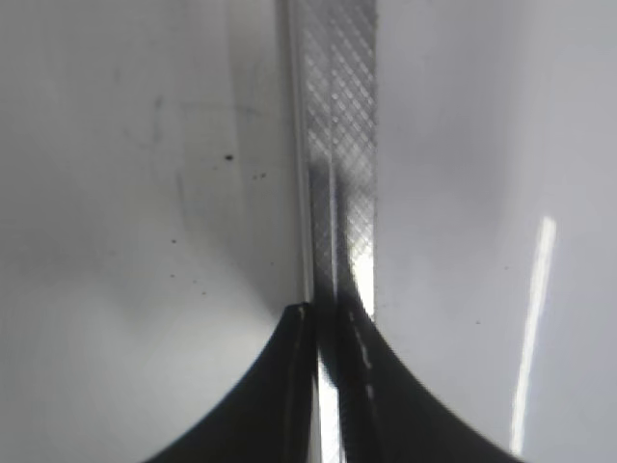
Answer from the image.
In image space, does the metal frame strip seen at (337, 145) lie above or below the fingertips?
The metal frame strip seen at (337, 145) appears above the fingertips in the image.
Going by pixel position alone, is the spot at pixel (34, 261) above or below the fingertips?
In the image, the spot at pixel (34, 261) is above the fingertips.
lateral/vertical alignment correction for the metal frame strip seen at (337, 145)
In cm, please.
Correction is 0.4 centimeters right and 5.3 centimeters up.
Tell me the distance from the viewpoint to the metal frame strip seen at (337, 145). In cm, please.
The camera is 10.4 centimeters from the metal frame strip seen at (337, 145).
